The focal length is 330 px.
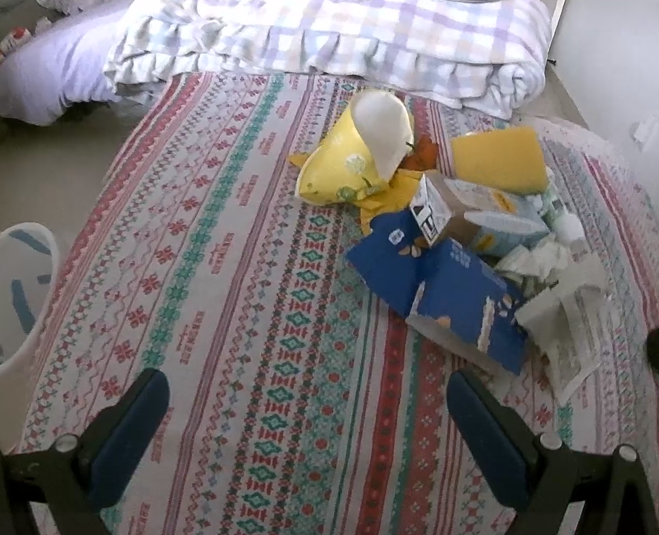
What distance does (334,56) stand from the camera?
1.094ft

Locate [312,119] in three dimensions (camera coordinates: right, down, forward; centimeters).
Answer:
(-1.8, -17.4, 36.2)

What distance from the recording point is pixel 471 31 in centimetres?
27.7

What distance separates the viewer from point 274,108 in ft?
1.22

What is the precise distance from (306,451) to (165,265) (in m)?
0.18

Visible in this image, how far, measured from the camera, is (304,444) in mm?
190

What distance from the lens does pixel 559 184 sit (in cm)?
35.3

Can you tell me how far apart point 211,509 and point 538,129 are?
1.863ft

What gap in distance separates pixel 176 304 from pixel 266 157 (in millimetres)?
178

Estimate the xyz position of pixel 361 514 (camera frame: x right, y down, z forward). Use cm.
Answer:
(2.3, 15.5, 16.5)

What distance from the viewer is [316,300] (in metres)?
0.24

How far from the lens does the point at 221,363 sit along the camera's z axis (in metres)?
0.21

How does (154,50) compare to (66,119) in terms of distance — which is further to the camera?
(66,119)

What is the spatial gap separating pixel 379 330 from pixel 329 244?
0.08m

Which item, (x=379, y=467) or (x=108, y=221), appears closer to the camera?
(x=379, y=467)

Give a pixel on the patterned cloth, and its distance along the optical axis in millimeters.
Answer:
(224,274), 249 millimeters

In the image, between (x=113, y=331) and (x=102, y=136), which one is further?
(x=102, y=136)

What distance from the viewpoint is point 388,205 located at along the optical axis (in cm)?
26.4
